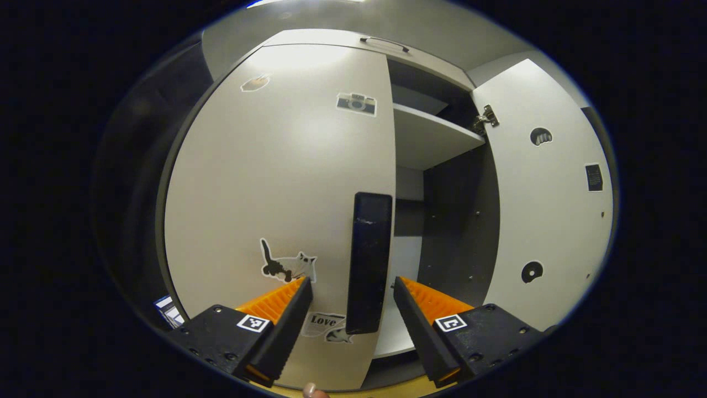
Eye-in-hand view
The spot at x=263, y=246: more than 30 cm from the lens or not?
no
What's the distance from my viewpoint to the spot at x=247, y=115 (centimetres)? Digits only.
14.9
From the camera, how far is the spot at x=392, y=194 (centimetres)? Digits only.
17.2
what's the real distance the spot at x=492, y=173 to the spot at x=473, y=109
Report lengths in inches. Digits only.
7.2
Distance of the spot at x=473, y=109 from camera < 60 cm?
yes
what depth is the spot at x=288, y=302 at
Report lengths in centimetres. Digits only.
10.0
